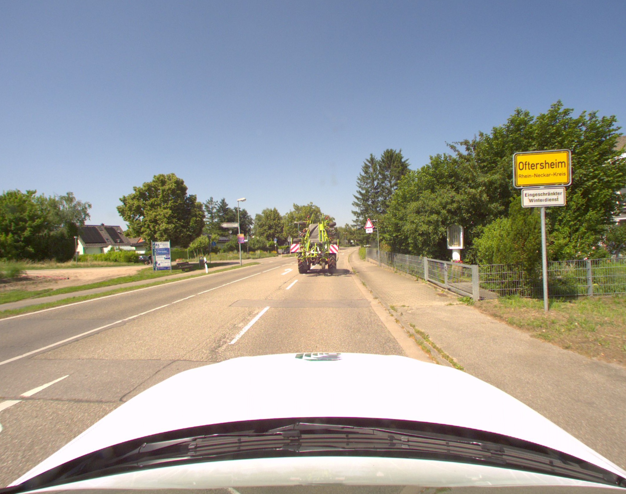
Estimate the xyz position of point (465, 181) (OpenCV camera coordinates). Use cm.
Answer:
(620, -264, 1137)

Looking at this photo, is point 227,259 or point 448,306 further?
point 227,259

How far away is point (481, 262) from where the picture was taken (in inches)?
338

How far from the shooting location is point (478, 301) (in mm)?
6743

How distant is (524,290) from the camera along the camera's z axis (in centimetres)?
688

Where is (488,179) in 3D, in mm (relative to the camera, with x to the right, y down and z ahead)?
(6073, -2301, 9668)

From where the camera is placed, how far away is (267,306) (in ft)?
24.7

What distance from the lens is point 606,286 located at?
6.82 meters

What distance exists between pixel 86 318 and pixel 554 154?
1059 centimetres

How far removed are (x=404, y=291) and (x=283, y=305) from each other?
4.16 meters

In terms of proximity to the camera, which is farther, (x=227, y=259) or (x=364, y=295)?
(x=227, y=259)

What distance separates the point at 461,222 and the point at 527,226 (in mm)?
3885

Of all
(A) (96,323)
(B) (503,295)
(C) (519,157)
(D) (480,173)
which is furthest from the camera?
(D) (480,173)

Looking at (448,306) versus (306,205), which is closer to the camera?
(448,306)

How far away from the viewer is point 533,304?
579 centimetres

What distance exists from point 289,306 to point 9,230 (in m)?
55.7

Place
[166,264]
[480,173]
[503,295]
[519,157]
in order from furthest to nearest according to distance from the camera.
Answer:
[166,264] > [480,173] > [503,295] > [519,157]

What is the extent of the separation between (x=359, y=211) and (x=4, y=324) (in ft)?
169

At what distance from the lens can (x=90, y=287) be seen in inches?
624

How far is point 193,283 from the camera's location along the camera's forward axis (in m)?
13.4

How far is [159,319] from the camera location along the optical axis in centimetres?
634

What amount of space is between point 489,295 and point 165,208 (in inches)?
1102

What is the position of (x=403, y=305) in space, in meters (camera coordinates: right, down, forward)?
(2.30, 1.47, 7.11)
